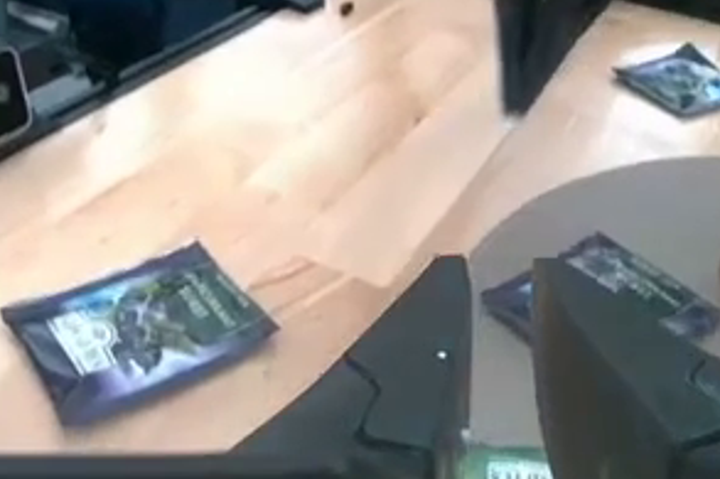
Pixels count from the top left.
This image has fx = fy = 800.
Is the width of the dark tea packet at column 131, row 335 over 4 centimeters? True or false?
True

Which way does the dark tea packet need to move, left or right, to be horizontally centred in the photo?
right

